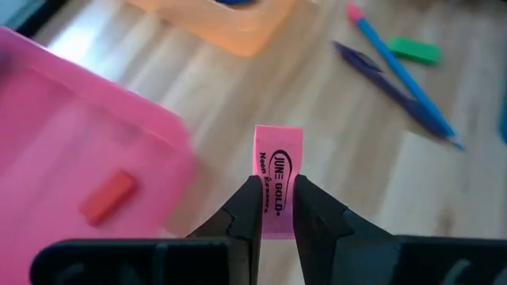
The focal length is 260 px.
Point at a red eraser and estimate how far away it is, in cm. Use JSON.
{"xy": [108, 196], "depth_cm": 21.5}
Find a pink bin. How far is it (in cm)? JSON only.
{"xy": [47, 119], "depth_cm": 25.2}
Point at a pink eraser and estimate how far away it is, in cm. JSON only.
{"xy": [278, 154], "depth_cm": 10.2}
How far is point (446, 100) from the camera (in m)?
0.241
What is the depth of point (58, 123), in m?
0.250
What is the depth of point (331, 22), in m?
0.281
